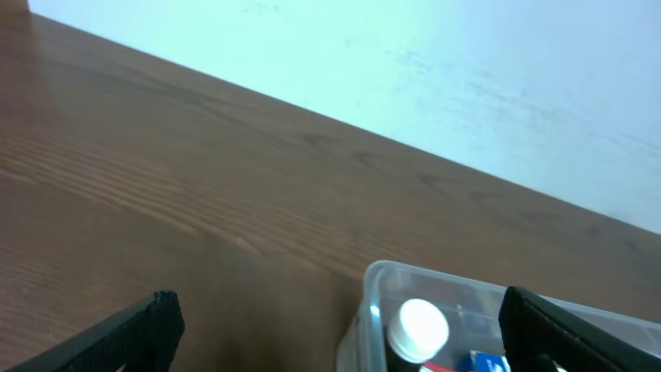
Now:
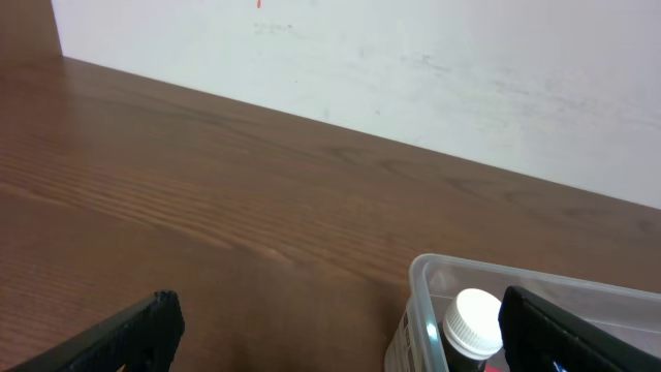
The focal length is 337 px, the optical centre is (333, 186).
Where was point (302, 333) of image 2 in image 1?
[262, 322]
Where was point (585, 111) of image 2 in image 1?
[554, 120]
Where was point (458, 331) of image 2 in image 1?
[399, 336]
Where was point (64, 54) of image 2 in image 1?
[31, 10]
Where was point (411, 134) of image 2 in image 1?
[389, 128]
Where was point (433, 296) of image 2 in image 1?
[386, 298]
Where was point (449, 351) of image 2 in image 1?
[390, 354]
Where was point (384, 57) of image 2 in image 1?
[368, 49]
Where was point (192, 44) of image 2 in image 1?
[172, 16]
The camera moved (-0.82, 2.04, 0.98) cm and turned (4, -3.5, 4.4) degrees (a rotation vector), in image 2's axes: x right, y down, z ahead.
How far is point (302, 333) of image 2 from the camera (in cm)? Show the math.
Same point in image 1: (262, 322)
Lens distortion: small
With the camera's turn undone = (262, 322) rotated by (-4, 3.5, -4.4) degrees = (293, 353)
Parallax in y = 353 − 333 = 20 px
Pixels from centre = 353 − 186 = 167 px
Depth = (focal length × move down − pixels from centre × move ahead) / parallax = (337 × 2.04 − 167 × 0.98) / 20 = (687.48 − 163.66) / 20 = 523.82 / 20 = 26.2 cm
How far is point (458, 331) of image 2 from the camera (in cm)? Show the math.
Same point in image 1: (399, 336)
Lens distortion: small
With the camera's turn undone = (399, 336) rotated by (-4, 3.5, -4.4) degrees = (436, 361)
Parallax in y = 361 − 331 = 30 px
Pixels from centre = 361 − 186 = 175 px
Depth = (focal length × move down − pixels from centre × move ahead) / parallax = (337 × 2.04 − 175 × 0.98) / 30 = (687.48 − 171.5) / 30 = 515.98 / 30 = 17.2 cm
